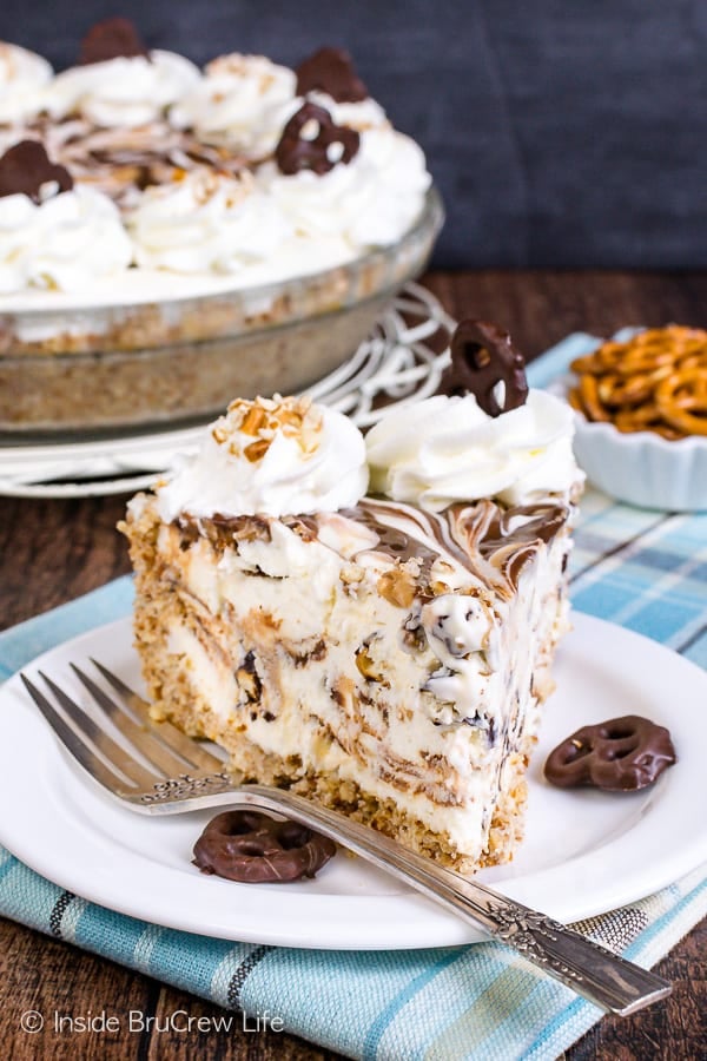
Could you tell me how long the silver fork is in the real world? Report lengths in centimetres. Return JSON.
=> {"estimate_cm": 17.4}
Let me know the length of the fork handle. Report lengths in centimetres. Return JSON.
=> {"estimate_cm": 10.4}
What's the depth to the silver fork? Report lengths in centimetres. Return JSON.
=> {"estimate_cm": 55.2}
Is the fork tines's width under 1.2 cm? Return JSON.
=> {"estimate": false}
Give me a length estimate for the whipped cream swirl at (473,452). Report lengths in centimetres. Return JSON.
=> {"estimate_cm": 5.4}
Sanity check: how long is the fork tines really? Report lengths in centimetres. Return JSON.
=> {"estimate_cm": 5.8}
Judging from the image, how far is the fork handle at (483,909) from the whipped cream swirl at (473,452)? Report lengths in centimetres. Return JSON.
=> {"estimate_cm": 14.5}
